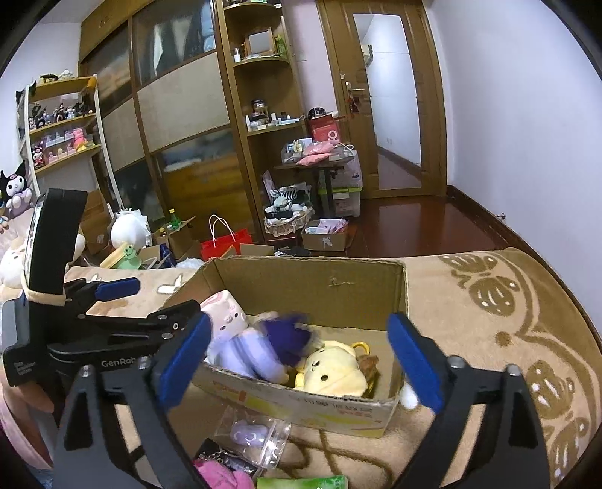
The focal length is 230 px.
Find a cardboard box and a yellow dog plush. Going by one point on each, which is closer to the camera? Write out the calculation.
Cardboard box: at (335, 242), depth ≈ 122.3 cm
Yellow dog plush: at (331, 371), depth ≈ 17.2 cm
Comparison: 17.2 < 122.3
Answer: yellow dog plush
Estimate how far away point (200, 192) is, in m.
1.420
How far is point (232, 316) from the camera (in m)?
0.249
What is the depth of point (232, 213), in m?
1.449
